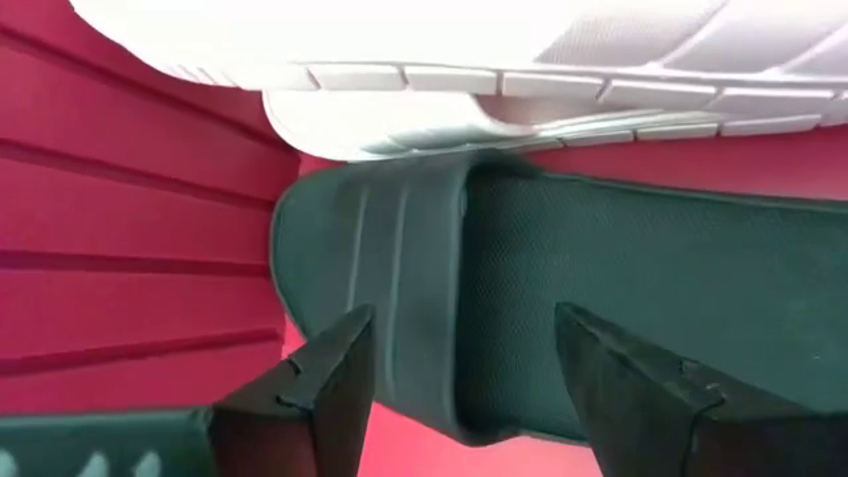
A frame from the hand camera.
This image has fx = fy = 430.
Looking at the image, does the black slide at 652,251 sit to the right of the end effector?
Yes
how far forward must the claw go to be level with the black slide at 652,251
Roughly 28 mm
